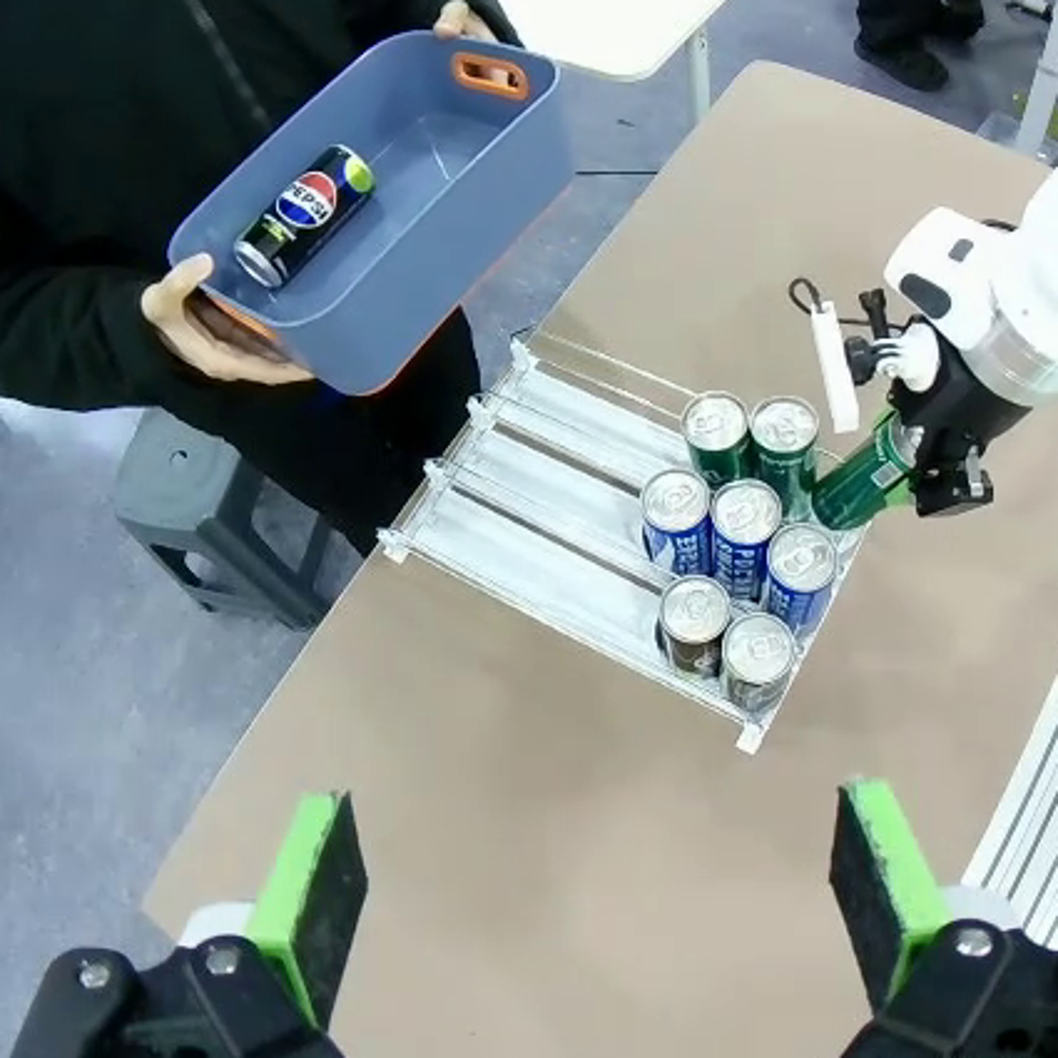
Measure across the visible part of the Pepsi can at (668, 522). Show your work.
True span ~ 4.7 cm
Endpoints: (644, 524), (709, 520)
Span in pixels = sqrt((709 - 644)**2 + (524 - 520)**2) = 65 px
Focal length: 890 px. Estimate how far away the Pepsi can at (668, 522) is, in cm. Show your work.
Depth = focal length * true span / span in pixels = 890 * 4.7 / 65 = 64.4 cm
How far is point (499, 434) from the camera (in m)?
0.85
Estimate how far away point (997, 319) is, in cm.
43.2
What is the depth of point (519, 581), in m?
0.79
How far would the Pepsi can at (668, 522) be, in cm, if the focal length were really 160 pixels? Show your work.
Depth = focal length * true span / span in pixels = 160 * 4.7 / 65 = 11.6 cm
